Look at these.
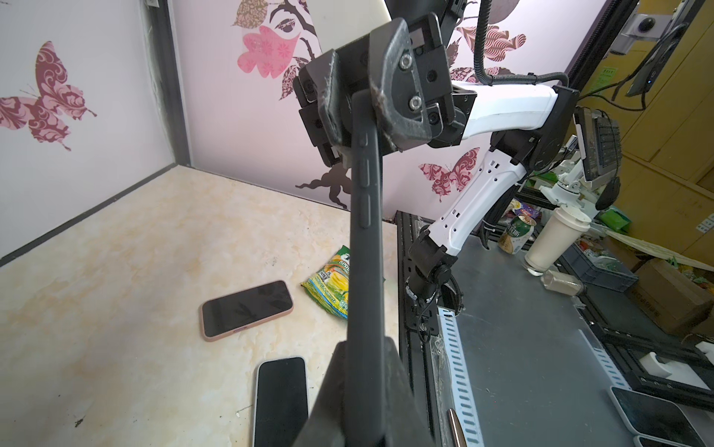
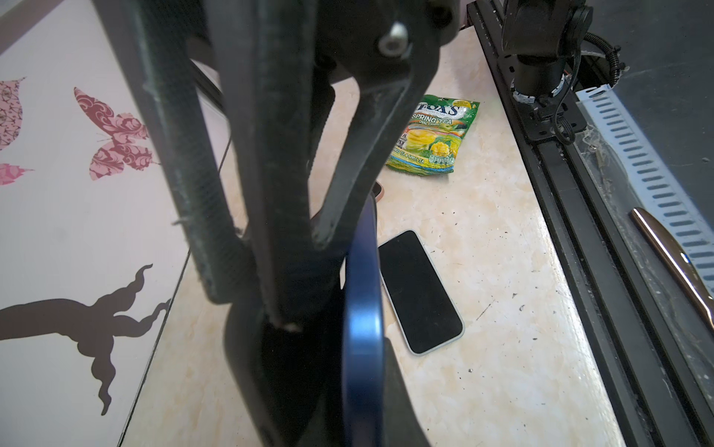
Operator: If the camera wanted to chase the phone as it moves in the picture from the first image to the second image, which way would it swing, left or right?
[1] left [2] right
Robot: [2] right
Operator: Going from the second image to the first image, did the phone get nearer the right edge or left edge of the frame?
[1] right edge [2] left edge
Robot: [2] left edge
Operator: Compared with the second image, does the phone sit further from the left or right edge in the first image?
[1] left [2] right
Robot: [2] right
